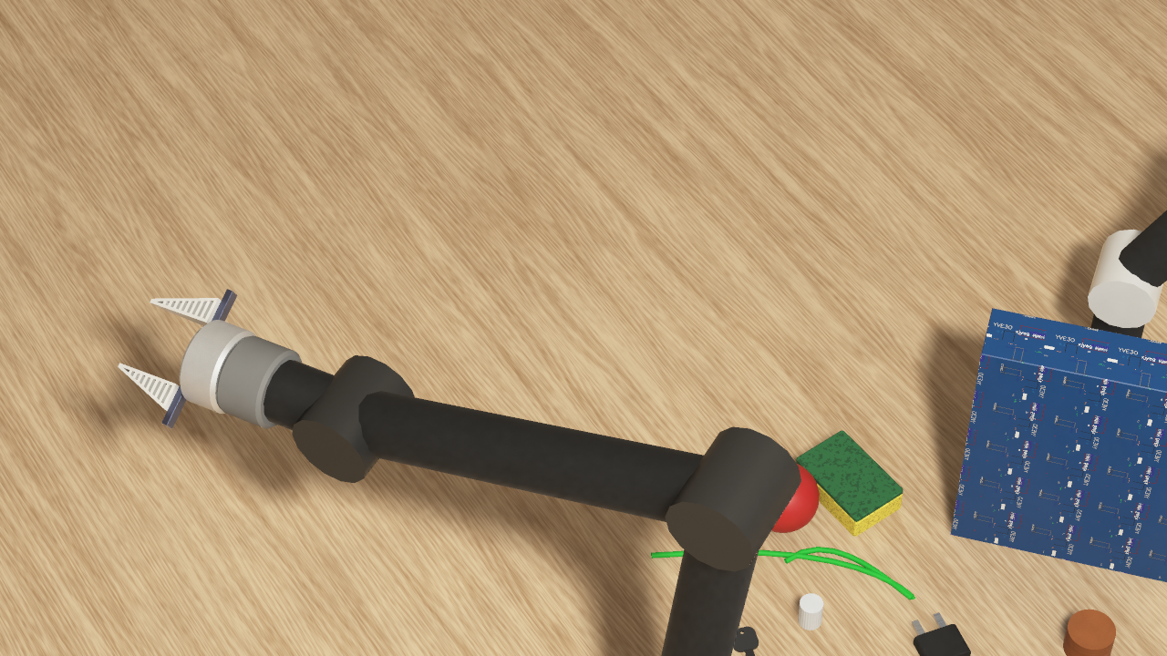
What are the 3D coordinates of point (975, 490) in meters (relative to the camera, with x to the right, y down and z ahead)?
(0.366, 0.152, 2.209)

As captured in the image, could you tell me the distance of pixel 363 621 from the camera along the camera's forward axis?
2220 millimetres

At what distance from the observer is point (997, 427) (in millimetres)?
2131

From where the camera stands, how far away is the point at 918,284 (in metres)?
2.479

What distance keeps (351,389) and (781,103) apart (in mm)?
927

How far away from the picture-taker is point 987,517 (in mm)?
2234

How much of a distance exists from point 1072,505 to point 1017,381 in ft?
0.569

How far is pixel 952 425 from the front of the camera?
235.7 cm

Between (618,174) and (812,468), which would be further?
(618,174)

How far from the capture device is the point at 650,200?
8.414 ft

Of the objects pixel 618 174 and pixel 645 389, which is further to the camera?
pixel 618 174

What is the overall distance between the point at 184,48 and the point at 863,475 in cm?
98.0

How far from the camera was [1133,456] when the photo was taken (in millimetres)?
2107

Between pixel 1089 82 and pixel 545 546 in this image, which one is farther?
pixel 1089 82

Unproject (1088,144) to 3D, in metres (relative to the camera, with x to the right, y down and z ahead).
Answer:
(0.557, -0.203, 2.607)

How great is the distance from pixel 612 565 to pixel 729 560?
58.5cm

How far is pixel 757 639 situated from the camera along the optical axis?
2.195m

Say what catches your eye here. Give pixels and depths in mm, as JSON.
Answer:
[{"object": "plug", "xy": [940, 640], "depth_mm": 2177}, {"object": "key", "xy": [746, 640], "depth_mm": 2194}]
